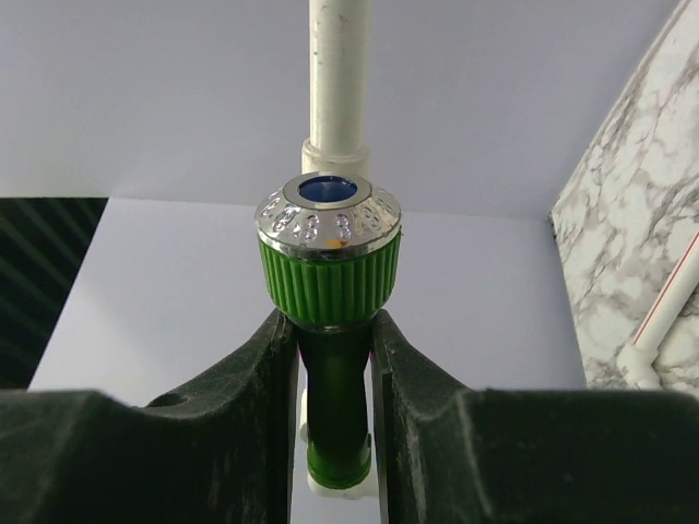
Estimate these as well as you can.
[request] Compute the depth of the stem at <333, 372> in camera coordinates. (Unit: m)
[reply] 0.120 meters
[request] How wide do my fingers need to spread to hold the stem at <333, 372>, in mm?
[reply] 17 millimeters
